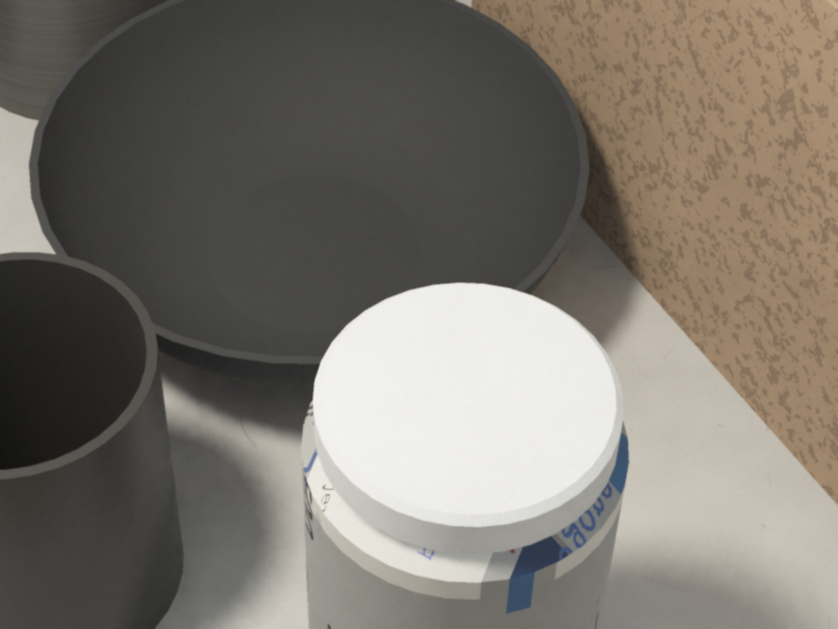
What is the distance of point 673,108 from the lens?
610mm

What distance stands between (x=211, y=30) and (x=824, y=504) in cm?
28.2

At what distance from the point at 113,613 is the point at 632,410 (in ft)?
0.627

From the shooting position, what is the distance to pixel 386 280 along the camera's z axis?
0.669m

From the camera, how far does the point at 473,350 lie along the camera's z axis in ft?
1.508

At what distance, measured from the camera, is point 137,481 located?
523 millimetres

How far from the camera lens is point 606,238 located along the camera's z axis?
686 mm

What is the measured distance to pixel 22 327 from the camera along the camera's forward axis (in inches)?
22.12

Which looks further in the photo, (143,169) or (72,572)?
(143,169)

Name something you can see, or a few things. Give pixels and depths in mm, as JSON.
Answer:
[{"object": "jar", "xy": [463, 466], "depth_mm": 436}]

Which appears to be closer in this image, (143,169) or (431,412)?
(431,412)

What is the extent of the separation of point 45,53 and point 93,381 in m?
0.172

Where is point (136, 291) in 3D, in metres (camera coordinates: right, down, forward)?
(-0.097, -0.008, 0.646)

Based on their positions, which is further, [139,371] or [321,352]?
[321,352]

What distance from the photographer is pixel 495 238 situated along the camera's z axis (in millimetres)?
670

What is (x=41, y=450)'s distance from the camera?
0.607 meters

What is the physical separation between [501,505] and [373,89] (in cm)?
31.1

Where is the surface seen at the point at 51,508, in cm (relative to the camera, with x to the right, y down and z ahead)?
(-9.8, 5.2, 50.3)
